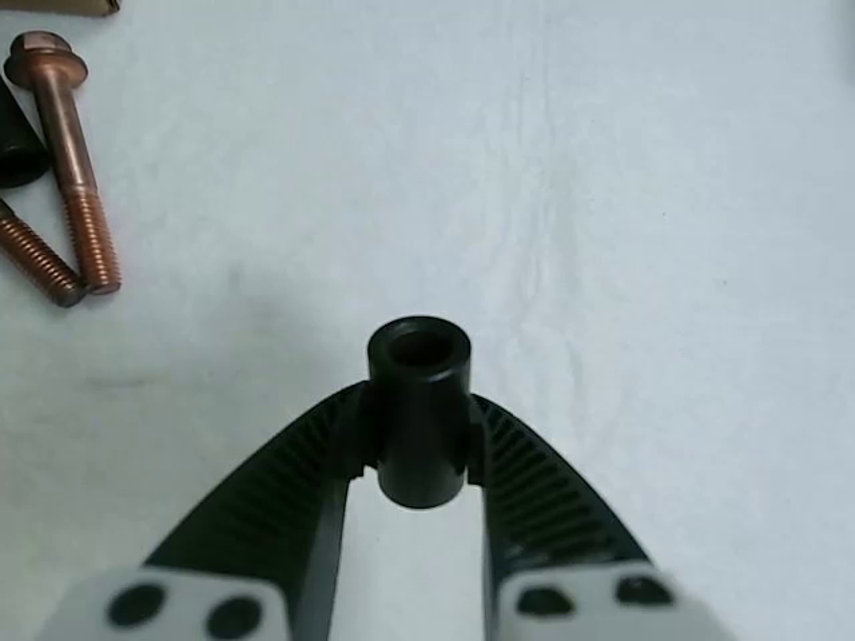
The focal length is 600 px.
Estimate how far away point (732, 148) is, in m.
0.202
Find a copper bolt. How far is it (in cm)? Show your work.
Pixel: (43, 66)
Edge pixels: (32, 33), (117, 259)
Apparent size = √((117 − 32)² + (259 − 33)²) = 241 px
Real size ≈ 6.7 cm
Distance from the camera = focal length × real size ÷ apparent size = 600 × 6.7 ÷ 241 = 16.7 cm
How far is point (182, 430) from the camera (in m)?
0.166
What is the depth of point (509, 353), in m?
0.180
